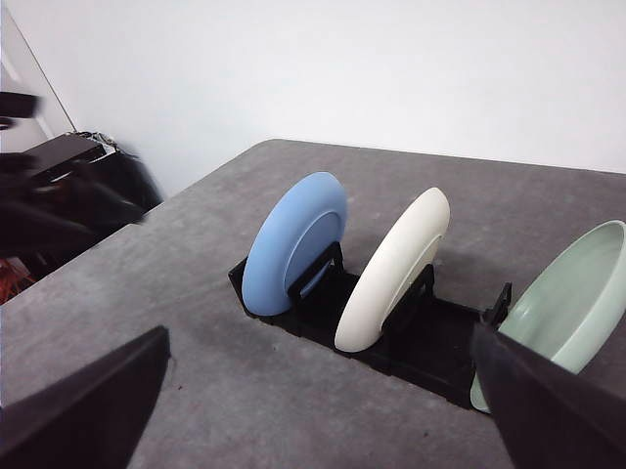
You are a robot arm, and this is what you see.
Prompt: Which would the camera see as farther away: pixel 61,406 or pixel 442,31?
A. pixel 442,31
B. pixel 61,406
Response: A

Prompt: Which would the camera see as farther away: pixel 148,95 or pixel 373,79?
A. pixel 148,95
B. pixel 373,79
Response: A

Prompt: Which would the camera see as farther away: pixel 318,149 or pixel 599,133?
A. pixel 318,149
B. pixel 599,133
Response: A

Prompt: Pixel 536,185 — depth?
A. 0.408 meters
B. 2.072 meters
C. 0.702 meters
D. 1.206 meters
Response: C

